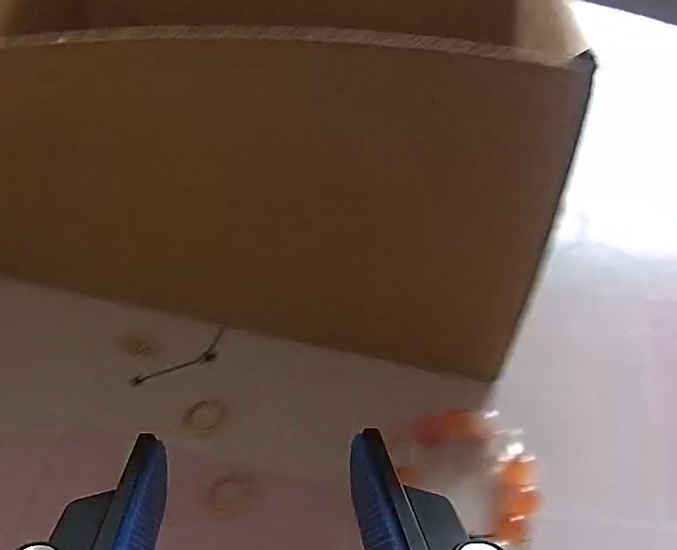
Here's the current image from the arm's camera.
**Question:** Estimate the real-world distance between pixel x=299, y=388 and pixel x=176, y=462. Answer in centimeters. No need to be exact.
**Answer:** They're about 5cm apart.

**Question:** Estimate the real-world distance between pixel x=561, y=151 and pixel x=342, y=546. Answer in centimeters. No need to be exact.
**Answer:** They're about 12cm apart.

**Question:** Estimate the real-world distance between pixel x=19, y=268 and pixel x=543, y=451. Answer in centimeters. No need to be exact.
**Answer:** They're about 22cm apart.

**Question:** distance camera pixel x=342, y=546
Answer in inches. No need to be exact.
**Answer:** 6in, roughly.

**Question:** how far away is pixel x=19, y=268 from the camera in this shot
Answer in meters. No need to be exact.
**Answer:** That's 0.22m.

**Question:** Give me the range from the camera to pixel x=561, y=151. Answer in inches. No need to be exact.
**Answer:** 5in from the camera.

